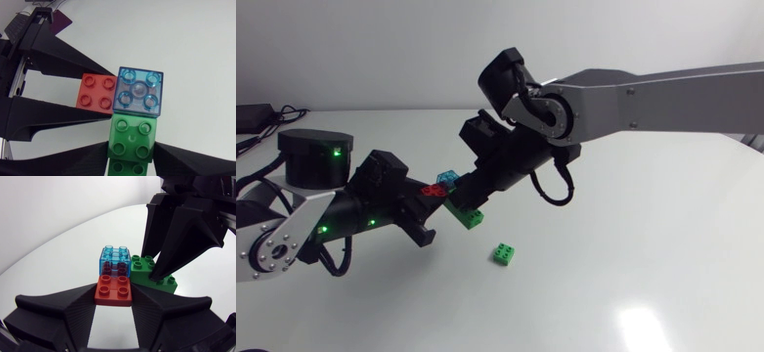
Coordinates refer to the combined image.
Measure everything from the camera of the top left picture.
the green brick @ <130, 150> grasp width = 1.1 inches
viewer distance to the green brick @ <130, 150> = 3.9 inches
